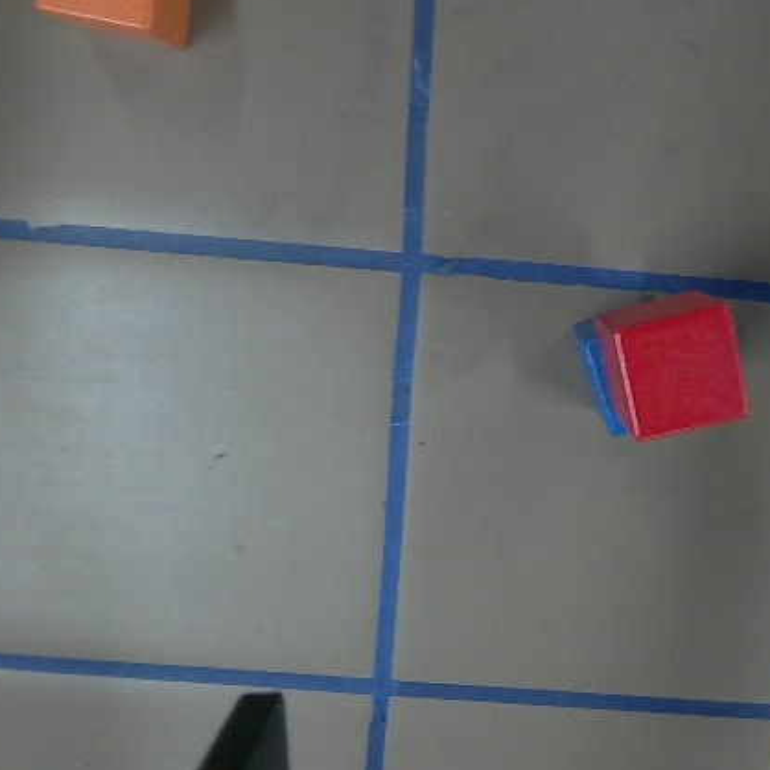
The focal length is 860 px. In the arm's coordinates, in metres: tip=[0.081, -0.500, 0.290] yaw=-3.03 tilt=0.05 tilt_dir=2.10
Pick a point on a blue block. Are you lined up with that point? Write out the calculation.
Blue block: at (588, 371)
Going straight down, the gripper lands at: (488, 418)
Gap right in the image: about 0.047 m
Gap up in the image: about 0.029 m
Image right, in the arm's axes = (cos(yaw), sin(yaw)) = (cos(-3.03), sin(-3.03)) = (-0.994, -0.111)
Image up, in the arm's axes = (-sin(yaw), cos(yaw)) = (0.111, -0.994)
Move = gap right * image right + gap up * image up = 0.047 * (-0.994, -0.111) + 0.029 * (0.111, -0.994) = (-0.043, -0.034) m
New position = tip + move = (0.081, -0.500) + (-0.043, -0.034) = (0.038, -0.534) m
Length of the move = sqrt((-0.043)^2 + (-0.034)^2) = 0.055 m
Lined up (within 0.02 m)? 0.055 >= 0.02, so no
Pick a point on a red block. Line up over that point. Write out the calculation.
Red block: at (678, 367)
Going straight down, the gripper lands at: (488, 418)
Gap right in the image: about 0.077 m
Gap up in the image: about 0.037 m
Image right, in the arm's axes = (cos(yaw), sin(yaw)) = (cos(-3.03), sin(-3.03)) = (-0.994, -0.111)
Image up, in the arm's axes = (-sin(yaw), cos(yaw)) = (0.111, -0.994)
Move = gap right * image right + gap up * image up = 0.077 * (-0.994, -0.111) + 0.037 * (0.111, -0.994) = (-0.072, -0.045) m
New position = tip + move = (0.081, -0.500) + (-0.072, -0.045) = (0.009, -0.545) m
Length of the move = sqrt((-0.072)^2 + (-0.045)^2) = 0.085 m
Lined up already (within 0.02 m)? 0.085 >= 0.02, so no
